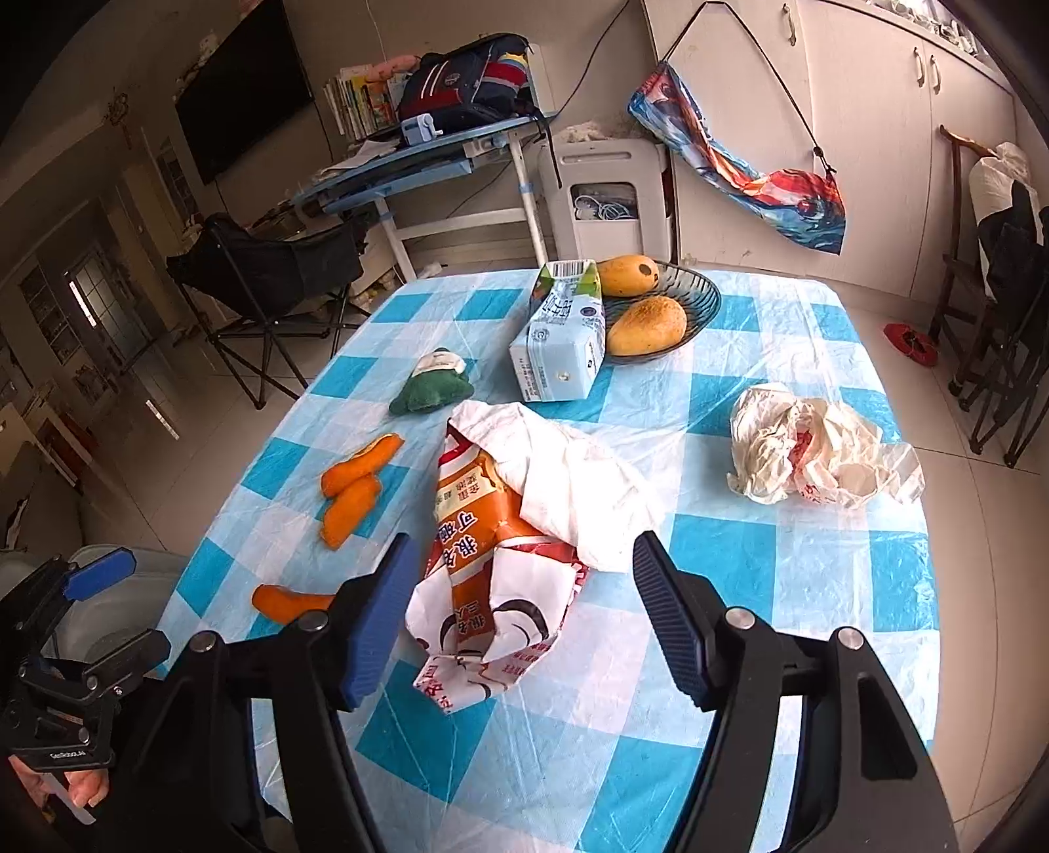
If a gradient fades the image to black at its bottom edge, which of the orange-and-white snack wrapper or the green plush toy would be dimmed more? The orange-and-white snack wrapper
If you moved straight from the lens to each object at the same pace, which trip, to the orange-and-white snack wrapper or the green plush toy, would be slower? The green plush toy
